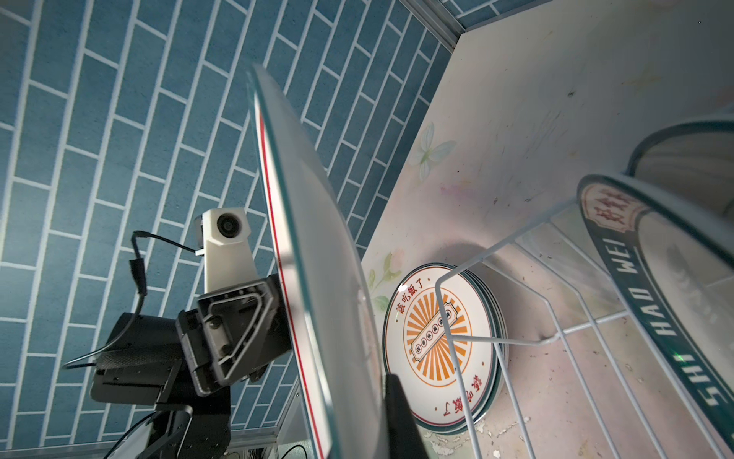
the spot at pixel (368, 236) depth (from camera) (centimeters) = 63.6
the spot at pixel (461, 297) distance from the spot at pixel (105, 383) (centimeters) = 33.7
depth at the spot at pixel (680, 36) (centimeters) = 23.3
